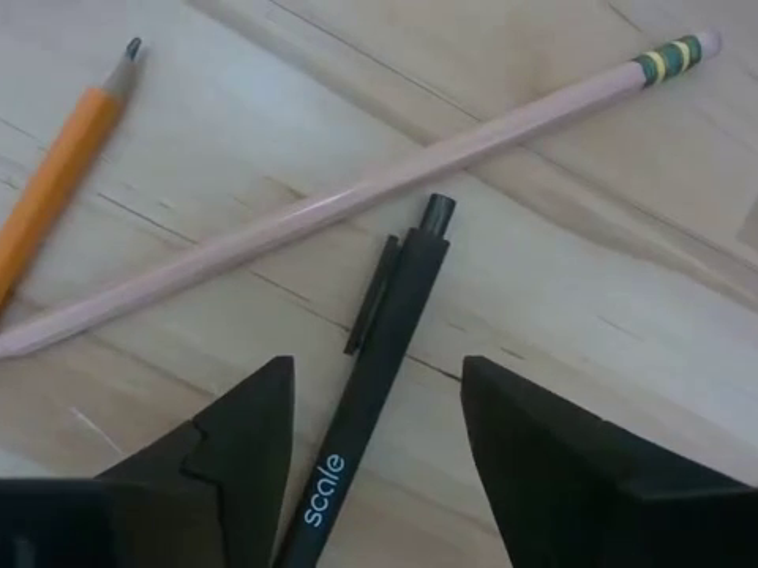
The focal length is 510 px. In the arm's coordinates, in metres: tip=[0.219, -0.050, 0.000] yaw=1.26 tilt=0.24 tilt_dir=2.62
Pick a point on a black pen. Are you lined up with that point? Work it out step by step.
Black pen: pixel (368, 371)
Going straight down, the gripper lands at: (374, 362)
Offset right in the picture ≈ -0.001 m
Offset up in the picture ≈ -0.003 m
Picture right, in the arm's axes = (cos(yaw), sin(yaw)) = (cos(1.26), sin(1.26)) = (0.306, 0.952)
Picture up, in the arm's axes = (-sin(yaw), cos(yaw)) = (-0.952, 0.306)
Move = offset right × picture right + offset up × picture up = -0.001 × (0.306, 0.952) + (-0.003) × (-0.952, 0.306) = (0.003, -0.002) m
New position = tip + move = (0.219, -0.050) + (0.003, -0.002) = (0.222, -0.052) m
Length of the move = √(0.003² + (-0.002)²) = 0.004 m
Lined up (within 0.02 m)? 0.004 < 0.02, so yes
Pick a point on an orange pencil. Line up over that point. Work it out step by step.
Orange pencil: pixel (5, 269)
Going straight down, the gripper lands at: (374, 362)
Offset right in the picture ≈ -0.082 m
Offset up in the picture ≈ 0.022 m
Picture right, in the arm's axes = (cos(yaw), sin(yaw)) = (cos(1.26), sin(1.26)) = (0.306, 0.952)
Picture up, in the arm's axes = (-sin(yaw), cos(yaw)) = (-0.952, 0.306)
Move = offset right × picture right + offset up × picture up = -0.082 × (0.306, 0.952) + 0.022 × (-0.952, 0.306) = (-0.046, -0.071) m
New position = tip + move = (0.219, -0.050) + (-0.046, -0.071) = (0.173, -0.121) m
Length of the move = √((-0.046)² + (-0.071)²) = 0.085 m
Lined up before the move (within 0.02 m)? 0.085 ≥ 0.02, so no
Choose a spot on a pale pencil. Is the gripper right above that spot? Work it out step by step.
Pale pencil: pixel (345, 196)
Going straight down, the gripper lands at: (374, 362)
Offset right in the picture ≈ -0.006 m
Offset up in the picture ≈ 0.038 m
Picture right, in the arm's axes = (cos(yaw), sin(yaw)) = (cos(1.26), sin(1.26)) = (0.306, 0.952)
Picture up, in the arm's axes = (-sin(yaw), cos(yaw)) = (-0.952, 0.306)
Move = offset right × picture right + offset up × picture up = -0.006 × (0.306, 0.952) + 0.038 × (-0.952, 0.306) = (-0.038, 0.006) m
New position = tip + move = (0.219, -0.050) + (-0.038, 0.006) = (0.181, -0.044) m
Length of the move = √((-0.038)² + 0.006²) = 0.038 m
Lined up (within 0.02 m)? 0.038 ≥ 0.02, so no
